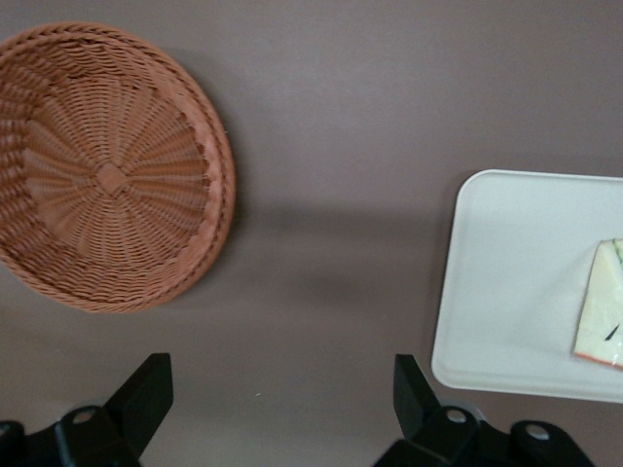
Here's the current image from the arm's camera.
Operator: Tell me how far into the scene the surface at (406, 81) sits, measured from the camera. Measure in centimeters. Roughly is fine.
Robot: About 39 cm.
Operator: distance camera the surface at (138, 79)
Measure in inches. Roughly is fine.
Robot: About 16 in.
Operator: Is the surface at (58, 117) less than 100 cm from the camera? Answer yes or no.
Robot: Yes.
